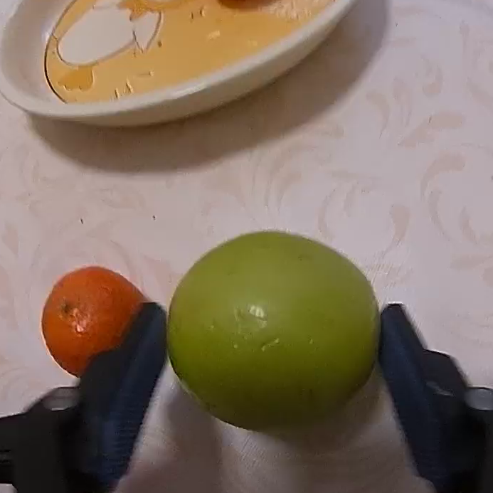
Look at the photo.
how wide is the large green fruit @ <274, 319>, more than 3 centimeters?
yes
